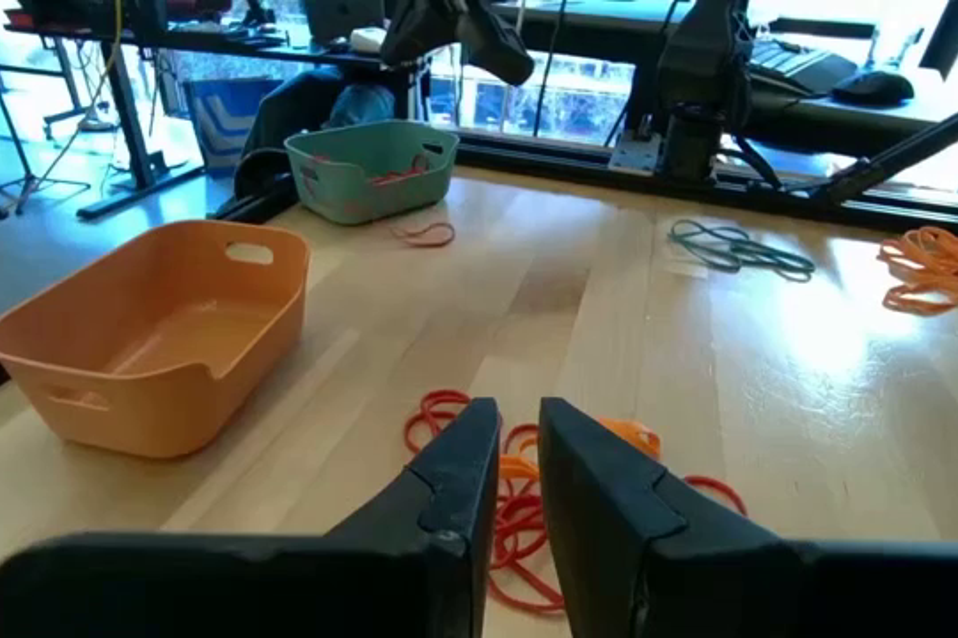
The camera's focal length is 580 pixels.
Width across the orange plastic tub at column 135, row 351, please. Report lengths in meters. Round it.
My estimate is 0.15 m.

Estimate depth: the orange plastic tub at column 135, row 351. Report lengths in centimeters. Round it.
About 33 cm.

